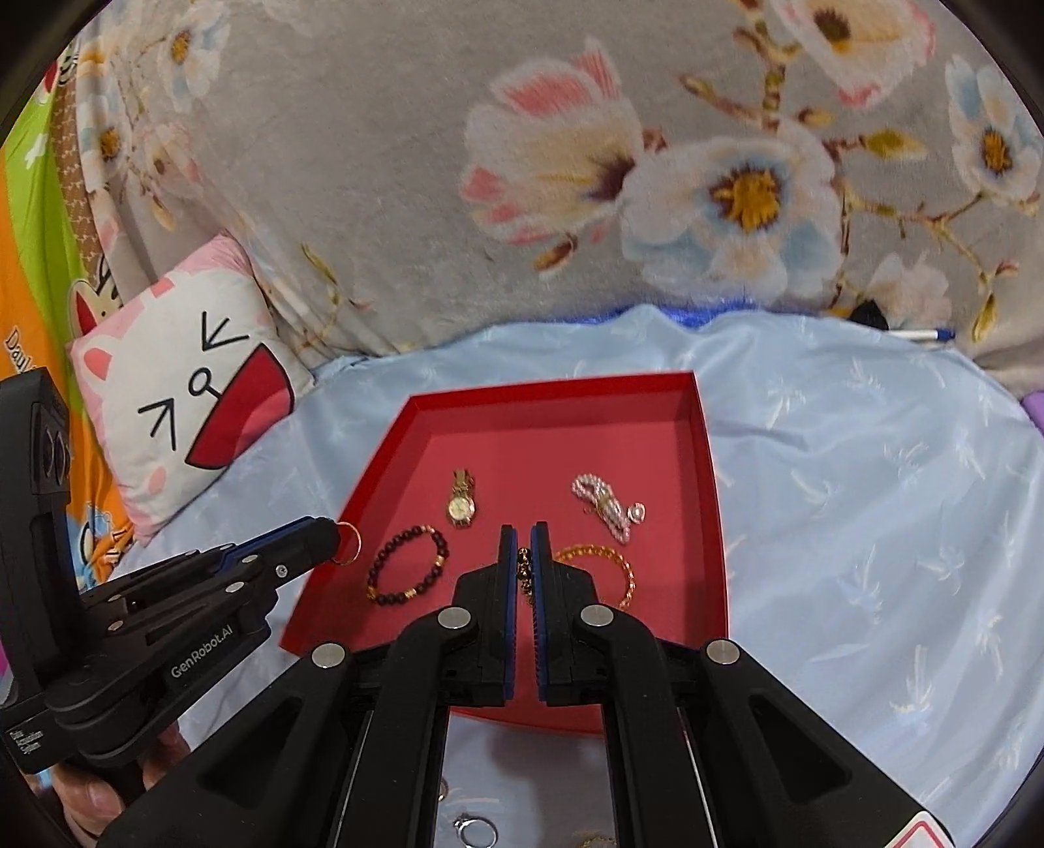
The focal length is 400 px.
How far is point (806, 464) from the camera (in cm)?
24.3
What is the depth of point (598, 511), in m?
0.26
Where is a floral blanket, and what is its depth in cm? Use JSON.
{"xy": [422, 175], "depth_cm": 32.0}
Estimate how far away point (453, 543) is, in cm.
28.1
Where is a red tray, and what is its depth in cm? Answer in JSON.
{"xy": [523, 439], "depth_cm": 34.2}
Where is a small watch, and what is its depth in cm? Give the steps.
Pixel: (462, 499)
Edge pixels: (461, 469), (461, 528)
Apparent size = 528 - 469 = 59 px
Physical size ~ 4.6 cm
Distance = focal length * physical size / apparent size = 400 * 4.6 / 59 = 31.2 cm
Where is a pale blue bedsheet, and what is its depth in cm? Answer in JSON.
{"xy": [860, 543], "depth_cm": 18.8}
